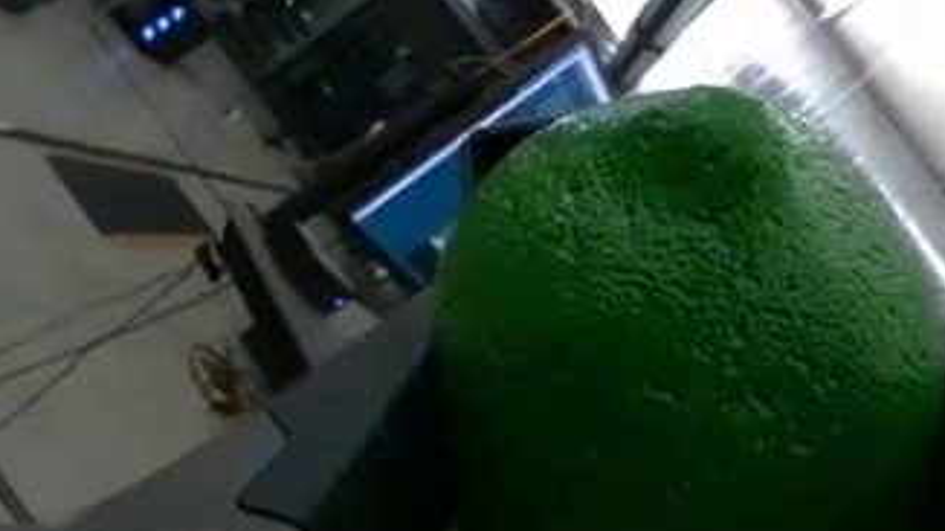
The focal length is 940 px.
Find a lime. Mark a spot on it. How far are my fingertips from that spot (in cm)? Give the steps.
Where the fingertips would meet: pixel (645, 341), depth ≈ 11.0 cm
Lime: pixel (682, 343), depth ≈ 7.9 cm
Forward = object depth - fingertip depth = 7.9 - 11.0 = -3.1 cm
Right of the fingertips ≈ 0.0 cm
Down from the fingertips ≈ -0.5 cm
Distance = sqrt(forward^2 + right^2 + down^2) = sqrt((-3.1)^2 + 0.0^2 + (-0.5)^2) = 3.1 cm
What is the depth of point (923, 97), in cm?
421.2
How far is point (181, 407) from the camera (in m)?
3.195
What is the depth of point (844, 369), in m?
0.079
